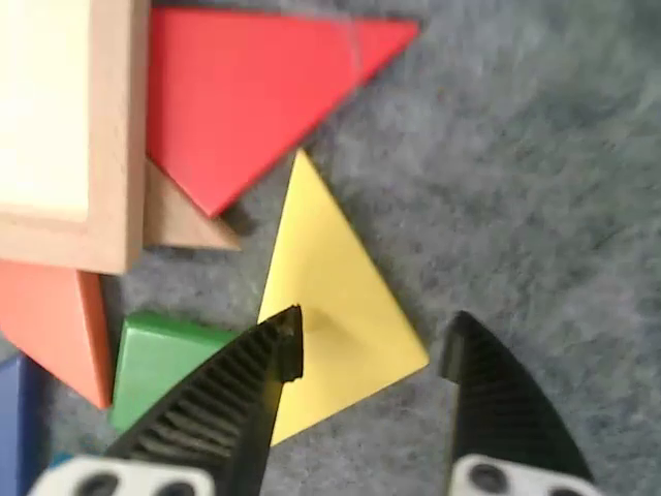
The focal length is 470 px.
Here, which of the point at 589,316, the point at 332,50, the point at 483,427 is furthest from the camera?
the point at 589,316

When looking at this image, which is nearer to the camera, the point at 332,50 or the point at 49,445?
the point at 332,50

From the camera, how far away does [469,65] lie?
115 millimetres

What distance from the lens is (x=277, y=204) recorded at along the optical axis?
12.8 cm

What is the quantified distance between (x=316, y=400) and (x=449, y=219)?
6.5 cm

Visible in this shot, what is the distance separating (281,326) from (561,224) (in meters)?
0.079

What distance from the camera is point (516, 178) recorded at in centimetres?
12.3

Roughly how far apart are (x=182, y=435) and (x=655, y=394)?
13.7 centimetres

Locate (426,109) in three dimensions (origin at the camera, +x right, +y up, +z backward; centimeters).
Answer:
(2.5, 3.4, -11.9)

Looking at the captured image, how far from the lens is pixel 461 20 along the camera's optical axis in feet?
0.368

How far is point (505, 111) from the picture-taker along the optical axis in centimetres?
11.8

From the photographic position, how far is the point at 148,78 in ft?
0.376

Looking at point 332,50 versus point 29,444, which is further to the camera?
point 29,444

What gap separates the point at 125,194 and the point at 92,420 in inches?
3.07

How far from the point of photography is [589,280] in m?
0.131

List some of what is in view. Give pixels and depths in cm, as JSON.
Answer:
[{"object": "yellow triangle", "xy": [331, 275], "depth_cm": 12.9}]

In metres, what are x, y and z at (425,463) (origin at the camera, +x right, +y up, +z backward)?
(0.031, -0.069, -0.147)

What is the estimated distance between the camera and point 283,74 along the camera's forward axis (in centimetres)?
11.3
